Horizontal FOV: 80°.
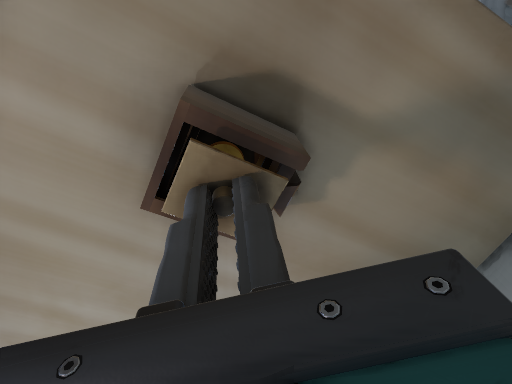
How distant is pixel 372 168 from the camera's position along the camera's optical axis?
21.9 cm

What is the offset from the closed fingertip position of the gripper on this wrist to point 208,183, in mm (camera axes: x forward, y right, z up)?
(-4, -8, 7)

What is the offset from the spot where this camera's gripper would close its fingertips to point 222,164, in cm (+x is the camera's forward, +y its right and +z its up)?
(-0.8, 0.0, 1.6)

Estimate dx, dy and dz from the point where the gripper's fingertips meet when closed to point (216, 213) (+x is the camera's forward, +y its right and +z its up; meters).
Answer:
(-0.007, -0.003, -0.007)

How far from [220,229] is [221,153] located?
42 millimetres

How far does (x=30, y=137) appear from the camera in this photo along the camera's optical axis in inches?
7.32

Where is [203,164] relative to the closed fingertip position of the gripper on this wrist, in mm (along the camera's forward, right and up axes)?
(-9, -9, 16)

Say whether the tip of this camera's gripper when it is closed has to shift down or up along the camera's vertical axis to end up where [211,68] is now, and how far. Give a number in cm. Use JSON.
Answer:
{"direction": "up", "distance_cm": 7.5}

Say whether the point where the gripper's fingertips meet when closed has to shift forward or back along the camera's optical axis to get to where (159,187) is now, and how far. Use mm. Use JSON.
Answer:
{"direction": "forward", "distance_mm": 21}

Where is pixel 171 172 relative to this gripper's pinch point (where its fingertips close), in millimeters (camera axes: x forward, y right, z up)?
(17, -31, 14)

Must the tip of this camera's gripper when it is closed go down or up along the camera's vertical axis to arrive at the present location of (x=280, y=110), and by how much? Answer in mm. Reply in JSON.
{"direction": "up", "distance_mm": 55}

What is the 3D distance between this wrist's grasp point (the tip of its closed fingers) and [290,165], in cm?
4.0

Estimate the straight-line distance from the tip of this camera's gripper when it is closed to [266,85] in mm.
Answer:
78

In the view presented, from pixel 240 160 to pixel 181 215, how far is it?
0.04 m

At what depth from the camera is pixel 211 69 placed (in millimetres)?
178

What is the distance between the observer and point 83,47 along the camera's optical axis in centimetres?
16.6

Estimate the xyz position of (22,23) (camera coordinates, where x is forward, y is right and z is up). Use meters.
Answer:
(0.159, -0.121, 0.087)

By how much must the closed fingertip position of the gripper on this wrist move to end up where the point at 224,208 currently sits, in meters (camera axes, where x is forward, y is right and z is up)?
(-0.008, 0.001, -0.005)

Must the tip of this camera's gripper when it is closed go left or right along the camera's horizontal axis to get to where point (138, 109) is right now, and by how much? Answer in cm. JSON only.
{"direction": "left", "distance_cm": 5.5}

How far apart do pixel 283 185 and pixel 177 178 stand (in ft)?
0.17
